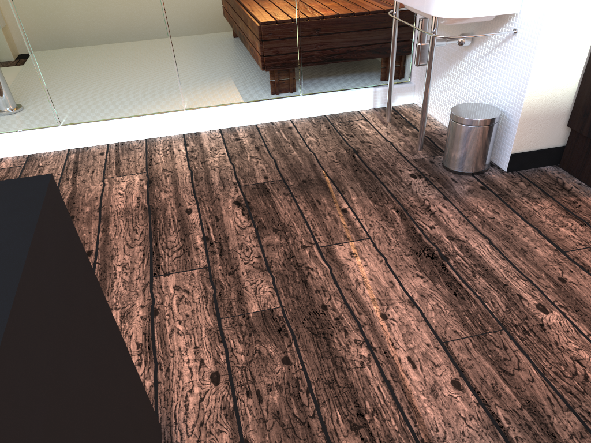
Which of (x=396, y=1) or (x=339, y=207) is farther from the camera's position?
(x=396, y=1)

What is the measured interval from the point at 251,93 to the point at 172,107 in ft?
1.50

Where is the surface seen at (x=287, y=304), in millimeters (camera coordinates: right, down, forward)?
(-26, 212, 1725)

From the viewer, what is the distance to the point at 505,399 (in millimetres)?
1386

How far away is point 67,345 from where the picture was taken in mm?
730

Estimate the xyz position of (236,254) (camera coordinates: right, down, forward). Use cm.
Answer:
(-23, 5, 197)

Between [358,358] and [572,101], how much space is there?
1591 mm

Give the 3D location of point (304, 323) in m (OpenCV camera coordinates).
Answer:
(0.03, 0.26, 1.65)

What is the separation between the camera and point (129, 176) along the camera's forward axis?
256 centimetres

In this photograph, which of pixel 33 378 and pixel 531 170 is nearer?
pixel 33 378

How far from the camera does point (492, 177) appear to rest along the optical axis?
2.37 m

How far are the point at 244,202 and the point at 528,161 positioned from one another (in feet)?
4.40

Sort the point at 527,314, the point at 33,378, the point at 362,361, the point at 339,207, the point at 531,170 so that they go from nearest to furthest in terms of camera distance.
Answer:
1. the point at 33,378
2. the point at 362,361
3. the point at 527,314
4. the point at 339,207
5. the point at 531,170

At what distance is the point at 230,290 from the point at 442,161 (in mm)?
1303

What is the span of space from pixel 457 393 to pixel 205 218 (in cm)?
126

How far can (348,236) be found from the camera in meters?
2.03

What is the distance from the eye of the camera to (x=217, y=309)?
1.72 metres

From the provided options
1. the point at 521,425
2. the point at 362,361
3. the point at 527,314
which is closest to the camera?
the point at 521,425

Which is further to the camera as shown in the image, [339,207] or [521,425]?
[339,207]

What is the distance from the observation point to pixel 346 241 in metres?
2.01

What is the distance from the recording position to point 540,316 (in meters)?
1.62

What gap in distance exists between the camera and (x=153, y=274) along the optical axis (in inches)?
74.6

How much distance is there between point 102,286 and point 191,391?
0.62 m
